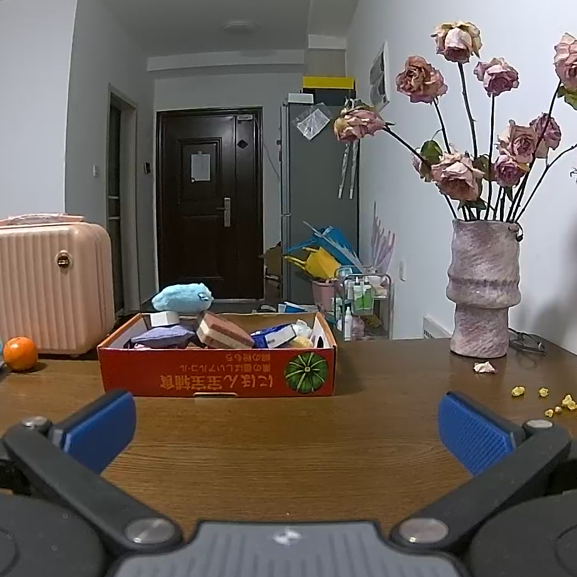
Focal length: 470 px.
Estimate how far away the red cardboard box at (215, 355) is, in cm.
65.2
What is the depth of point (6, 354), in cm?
68.1
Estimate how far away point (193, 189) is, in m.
5.05
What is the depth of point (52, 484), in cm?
6.4
